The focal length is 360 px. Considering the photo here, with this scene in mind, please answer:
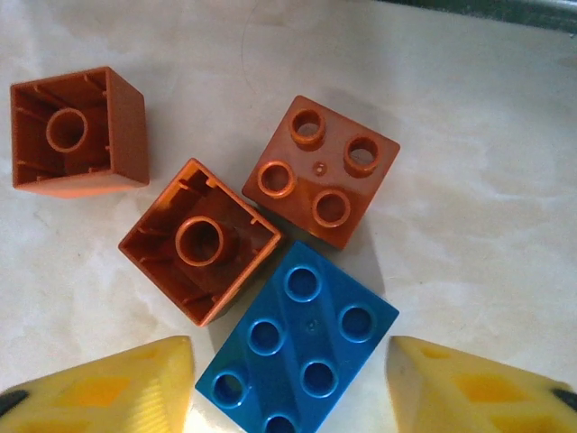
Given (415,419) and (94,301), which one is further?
(94,301)

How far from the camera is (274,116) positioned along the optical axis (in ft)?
0.38

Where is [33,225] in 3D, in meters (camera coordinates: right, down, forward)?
(-0.090, 0.002, 0.124)

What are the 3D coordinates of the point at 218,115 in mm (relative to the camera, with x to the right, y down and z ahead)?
(-24, -35, 119)

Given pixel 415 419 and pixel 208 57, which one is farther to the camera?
pixel 208 57

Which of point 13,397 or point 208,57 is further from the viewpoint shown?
point 208,57

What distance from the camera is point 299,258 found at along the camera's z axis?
0.09 metres

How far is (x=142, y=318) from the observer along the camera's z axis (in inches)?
4.55

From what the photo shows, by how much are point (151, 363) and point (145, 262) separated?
0.099ft

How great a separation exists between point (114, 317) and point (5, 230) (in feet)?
0.17

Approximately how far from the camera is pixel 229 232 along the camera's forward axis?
101mm

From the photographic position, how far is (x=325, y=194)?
0.09 meters

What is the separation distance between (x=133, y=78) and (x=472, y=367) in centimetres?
13.4

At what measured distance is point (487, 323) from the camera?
102mm

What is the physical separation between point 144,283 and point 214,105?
0.210ft

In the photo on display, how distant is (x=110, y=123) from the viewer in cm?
9.6

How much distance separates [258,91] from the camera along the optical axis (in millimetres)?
118
